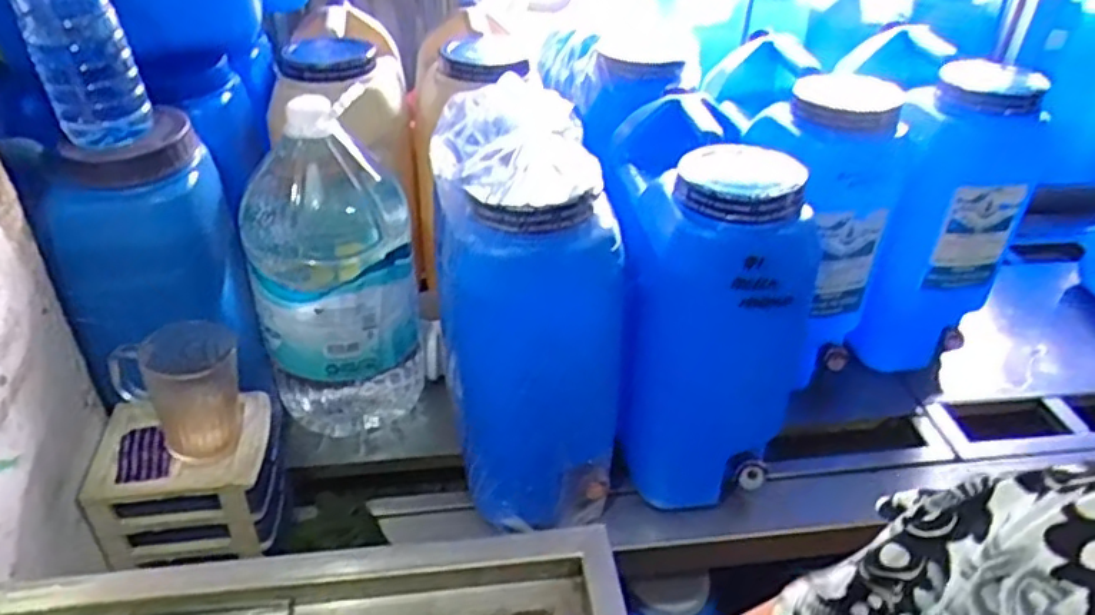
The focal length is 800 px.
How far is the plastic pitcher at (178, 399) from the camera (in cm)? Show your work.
Endpoints: (190, 320), (190, 463)
True size ≈ 14.4 cm
Apparent size = 463 − 320 = 143 px
Depth = focal length × true size ÷ apparent size = 800 × 14.4 ÷ 143 = 80.6 cm
